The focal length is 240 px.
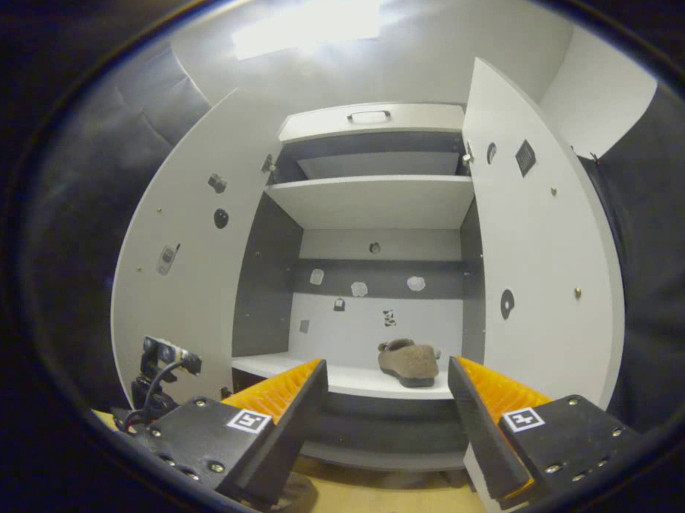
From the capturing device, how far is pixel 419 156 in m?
0.57

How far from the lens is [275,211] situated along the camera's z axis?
24.17 inches

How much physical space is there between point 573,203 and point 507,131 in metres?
0.17

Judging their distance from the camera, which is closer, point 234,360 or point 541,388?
point 541,388

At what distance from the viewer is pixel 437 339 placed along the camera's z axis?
55.0 cm

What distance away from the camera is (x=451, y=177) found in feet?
1.43

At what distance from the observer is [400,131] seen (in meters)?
0.50

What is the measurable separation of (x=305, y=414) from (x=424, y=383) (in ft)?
1.08

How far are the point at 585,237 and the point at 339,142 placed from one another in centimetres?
60.4

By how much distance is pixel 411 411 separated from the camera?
47.2cm

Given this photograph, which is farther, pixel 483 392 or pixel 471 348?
pixel 471 348

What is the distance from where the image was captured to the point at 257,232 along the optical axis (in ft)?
1.78

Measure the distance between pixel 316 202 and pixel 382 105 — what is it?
0.38 metres

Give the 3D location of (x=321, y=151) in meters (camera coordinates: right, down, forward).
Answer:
(-0.073, -0.336, 0.614)

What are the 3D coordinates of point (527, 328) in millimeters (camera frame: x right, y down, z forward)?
(185, 85, 175)

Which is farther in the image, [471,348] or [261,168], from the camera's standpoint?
[261,168]

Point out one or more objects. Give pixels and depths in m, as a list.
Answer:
- handle (372,117): 0.532 m

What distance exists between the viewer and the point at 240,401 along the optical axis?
8.5 centimetres
